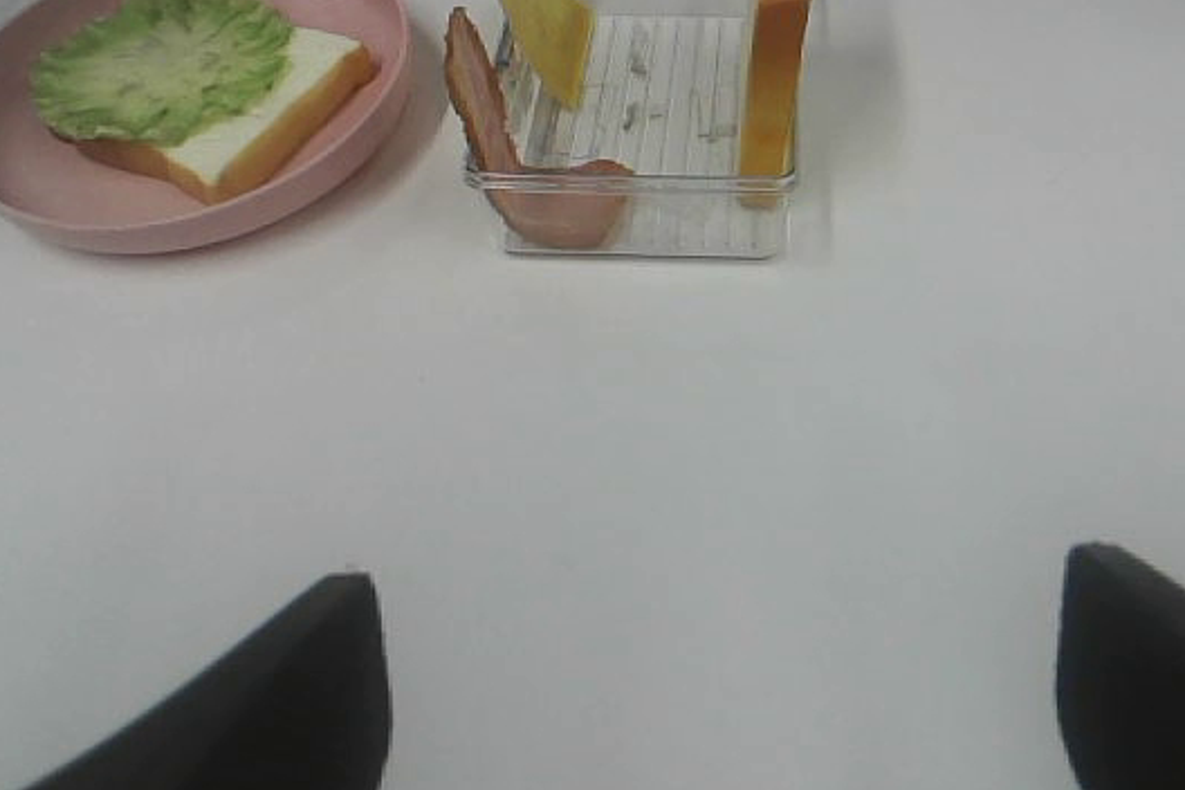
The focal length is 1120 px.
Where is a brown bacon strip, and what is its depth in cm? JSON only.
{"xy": [553, 218], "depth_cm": 46.1}
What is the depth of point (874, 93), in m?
0.54
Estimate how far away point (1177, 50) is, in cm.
54.9
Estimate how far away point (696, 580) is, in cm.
37.6
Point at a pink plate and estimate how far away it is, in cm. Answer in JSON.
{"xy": [72, 200], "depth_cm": 49.1}
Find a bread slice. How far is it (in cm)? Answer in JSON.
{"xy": [234, 155], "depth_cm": 48.0}
